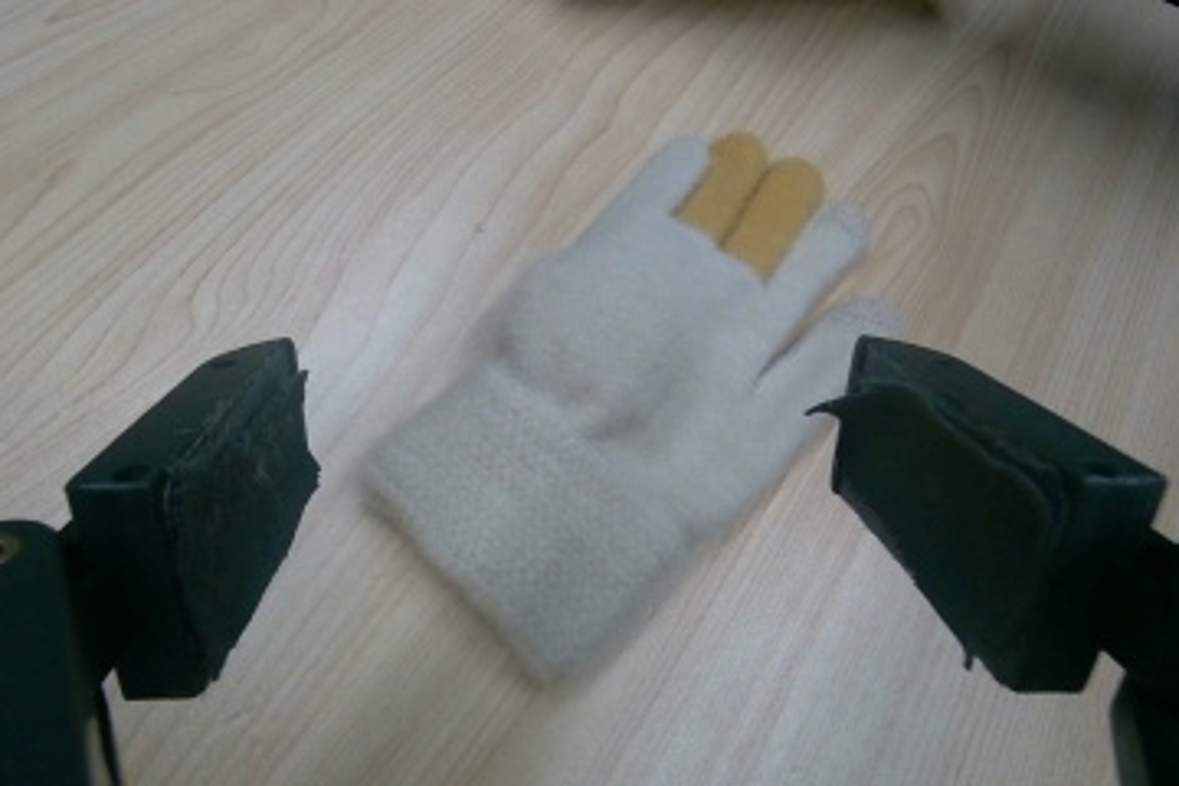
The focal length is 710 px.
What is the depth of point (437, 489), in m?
0.178
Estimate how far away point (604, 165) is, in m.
0.261
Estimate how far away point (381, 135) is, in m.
0.256
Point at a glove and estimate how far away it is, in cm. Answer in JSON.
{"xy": [614, 437], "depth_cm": 19.1}
